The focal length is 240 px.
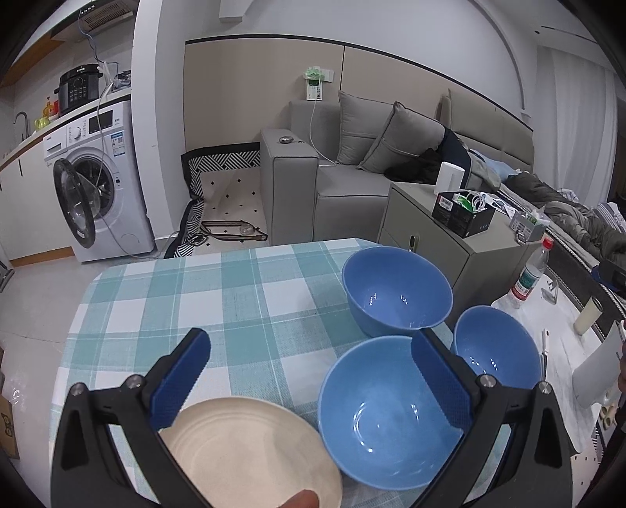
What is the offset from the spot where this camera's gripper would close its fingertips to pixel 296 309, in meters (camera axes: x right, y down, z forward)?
(-0.024, 0.046, 0.253)

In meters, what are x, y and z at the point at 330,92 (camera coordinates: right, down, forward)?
(0.131, -1.122, 1.323)

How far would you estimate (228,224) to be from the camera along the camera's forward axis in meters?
1.418

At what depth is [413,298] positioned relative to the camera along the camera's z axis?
0.370 metres

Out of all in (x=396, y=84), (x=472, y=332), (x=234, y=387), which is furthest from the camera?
(x=396, y=84)

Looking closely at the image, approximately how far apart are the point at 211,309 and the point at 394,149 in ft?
3.895

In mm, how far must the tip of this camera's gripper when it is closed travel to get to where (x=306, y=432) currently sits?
164

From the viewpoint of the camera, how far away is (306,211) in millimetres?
1014

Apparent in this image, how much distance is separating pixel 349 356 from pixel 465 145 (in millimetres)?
1566

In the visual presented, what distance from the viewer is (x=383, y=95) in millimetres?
1401

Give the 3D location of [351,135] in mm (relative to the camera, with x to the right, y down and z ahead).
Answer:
(236, -738, 1272)

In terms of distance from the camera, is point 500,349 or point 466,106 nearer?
point 500,349

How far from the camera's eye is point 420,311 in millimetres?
349

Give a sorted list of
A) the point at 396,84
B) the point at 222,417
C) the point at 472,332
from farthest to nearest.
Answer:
1. the point at 396,84
2. the point at 472,332
3. the point at 222,417

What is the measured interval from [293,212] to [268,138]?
43.5 cm

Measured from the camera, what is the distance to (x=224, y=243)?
1262 mm

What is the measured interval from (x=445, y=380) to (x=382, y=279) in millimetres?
329

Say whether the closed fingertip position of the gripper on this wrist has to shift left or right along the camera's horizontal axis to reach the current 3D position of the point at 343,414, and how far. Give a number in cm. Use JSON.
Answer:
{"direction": "right", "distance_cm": 3.5}

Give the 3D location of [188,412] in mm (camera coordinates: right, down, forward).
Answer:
(-136, 170, 201)

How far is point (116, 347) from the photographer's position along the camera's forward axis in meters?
0.272

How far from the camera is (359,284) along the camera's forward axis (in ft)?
1.223

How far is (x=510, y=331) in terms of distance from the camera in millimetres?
267

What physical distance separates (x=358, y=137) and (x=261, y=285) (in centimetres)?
120.3

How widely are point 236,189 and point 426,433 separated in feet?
5.636

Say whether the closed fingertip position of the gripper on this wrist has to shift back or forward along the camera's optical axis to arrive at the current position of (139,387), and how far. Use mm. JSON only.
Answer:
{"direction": "back", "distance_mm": 74}

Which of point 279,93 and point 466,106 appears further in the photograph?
point 466,106
